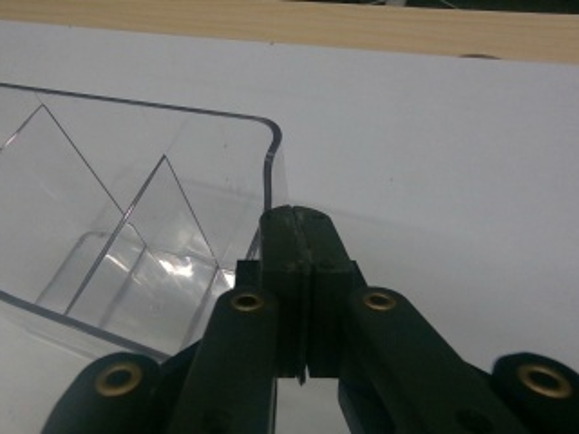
distance camera pixel <435, 228>
A rough figure will do.
about 19 centimetres
Based on this photo, what's the distance between pixel <494, 165> and pixel <294, 281>? A rough figure will do.
about 18 centimetres
At what distance from the camera does pixel <552, 261> appear? A rough figure will do.
about 18 centimetres
Compare the depth of pixel <397, 277> and pixel <268, 246>. Which is farther?
pixel <397, 277>
Could you estimate how far pixel <294, 281> is from the camera? A rough figure will do.
about 8 centimetres
From where this photo was taken, how far away is pixel <275, 118>? A rough figure will do.
about 25 centimetres
